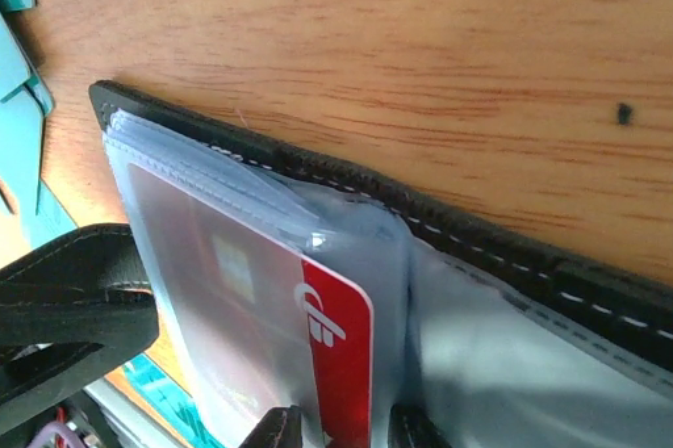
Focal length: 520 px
Would the part of the card holder at <598, 393> be in the half of this photo touching the neighbouring image if the neighbour went on the left?
A: no B: yes
A
If the robot grabbed at the view's centre and missed the card holder at <598, 393>, on which side of the card holder at <598, 393> did that attempt land, left or right?
A: right B: left
B
